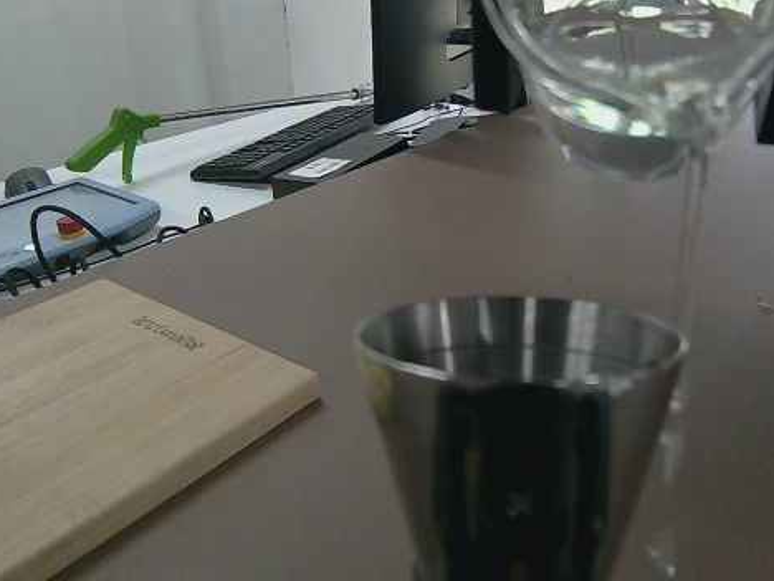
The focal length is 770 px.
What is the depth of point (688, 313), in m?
0.540
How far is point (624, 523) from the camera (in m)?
0.105
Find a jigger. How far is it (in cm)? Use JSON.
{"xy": [523, 406], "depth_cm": 9.1}
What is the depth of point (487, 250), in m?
0.659
